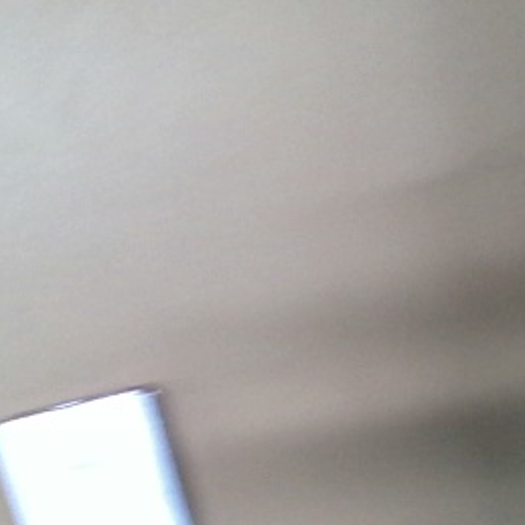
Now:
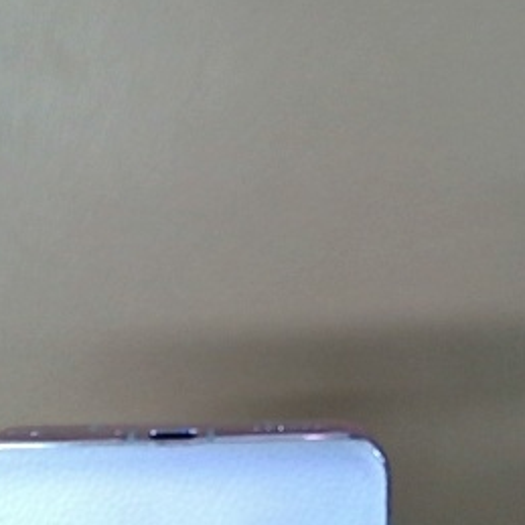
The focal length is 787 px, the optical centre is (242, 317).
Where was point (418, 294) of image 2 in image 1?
[238, 307]
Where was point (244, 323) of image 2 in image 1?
[107, 350]
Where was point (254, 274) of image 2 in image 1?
[108, 312]
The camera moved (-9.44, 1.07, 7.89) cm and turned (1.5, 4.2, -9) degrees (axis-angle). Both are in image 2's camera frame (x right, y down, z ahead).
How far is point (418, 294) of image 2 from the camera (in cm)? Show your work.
Match in image 1: (238, 307)
Lens distortion: small
Corrected for the turn = (238, 307) rotated by (-1.5, -4.2, 9) degrees = (180, 322)
Shift in x = 180 - 418 = -238 px
Pixels from centre = 180 - 242 = -62 px
Depth = (focal length * move right - pixels from centre * move ahead) / shift = (787 * (-9.44) - (-62) * 7.89) / (-238) = (-7429.28 - (-489.18)) / (-238) = -6940.1 / (-238) = 29.2 cm
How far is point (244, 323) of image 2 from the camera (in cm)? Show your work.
Match in image 1: (107, 350)
Lens distortion: small
Corrected for the turn = (107, 350) rotated by (-1.5, -4.2, 9) degrees = (42, 345)
Shift in x = 42 - 244 = -202 px
Pixels from centre = 42 - 242 = -200 px
Depth = (focal length * move right - pixels from centre * move ahead) / shift = (787 * (-9.44) - (-200) * 7.89) / (-202) = (-7429.28 - (-1578)) / (-202) = -5851.28 / (-202) = 29.0 cm
